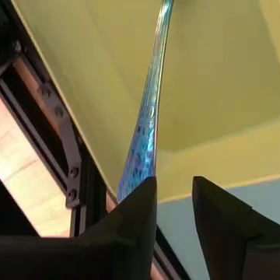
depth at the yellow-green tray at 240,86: 17.4 cm
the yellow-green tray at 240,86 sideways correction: right by 5.2 cm
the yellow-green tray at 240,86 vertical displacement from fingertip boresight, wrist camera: up by 3.3 cm
